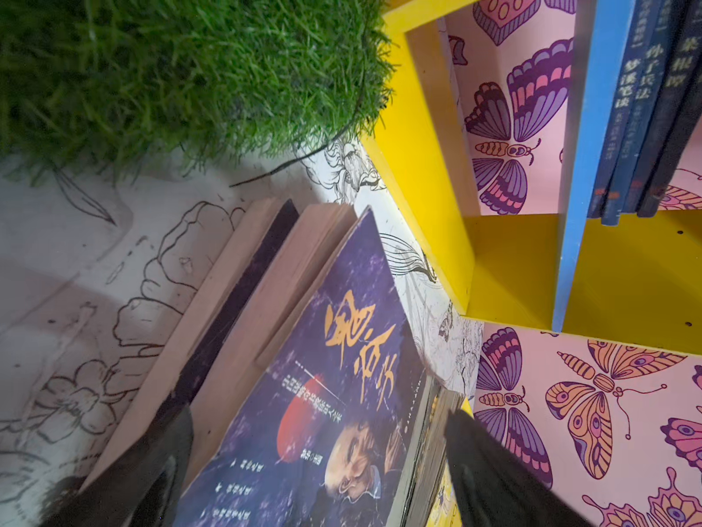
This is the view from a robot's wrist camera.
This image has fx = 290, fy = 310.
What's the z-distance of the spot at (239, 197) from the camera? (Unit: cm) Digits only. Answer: 13.9
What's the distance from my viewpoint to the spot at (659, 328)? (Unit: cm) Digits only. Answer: 44.8
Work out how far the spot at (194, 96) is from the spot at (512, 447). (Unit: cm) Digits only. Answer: 88.2
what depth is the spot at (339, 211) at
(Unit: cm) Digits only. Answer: 13.6
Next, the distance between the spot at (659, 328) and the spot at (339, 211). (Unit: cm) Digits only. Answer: 52.9
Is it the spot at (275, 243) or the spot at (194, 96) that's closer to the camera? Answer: spot at (194, 96)
